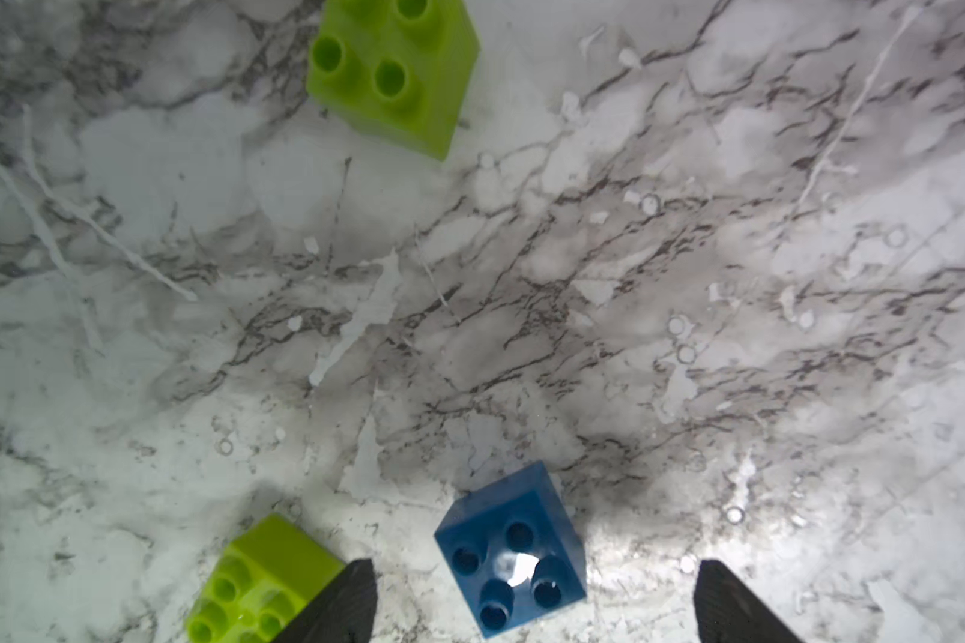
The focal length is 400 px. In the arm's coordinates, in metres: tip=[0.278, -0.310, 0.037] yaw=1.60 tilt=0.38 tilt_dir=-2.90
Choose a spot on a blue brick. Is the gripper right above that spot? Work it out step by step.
Blue brick: at (509, 549)
Spot straight below the gripper: (529, 567)
Gap right in the picture ≈ -0.005 m
Gap up in the picture ≈ 0.005 m
Picture right, in the arm's axes = (cos(yaw), sin(yaw)) = (cos(1.60), sin(1.60)) = (-0.029, 1.000)
Picture up, in the arm's axes = (-sin(yaw), cos(yaw)) = (-1.000, -0.029)
Move = gap right * picture right + gap up * picture up = -0.005 * (-0.029, 1.000) + 0.005 * (-1.000, -0.029) = (-0.005, -0.005) m
Goal = tip + move = (0.278, -0.310) + (-0.005, -0.005) = (0.273, -0.315) m
Distance to move = sqrt((-0.005)^2 + (-0.005)^2) = 0.007 m
Lined up (within 0.02 m)? 0.007 < 0.02, so yes
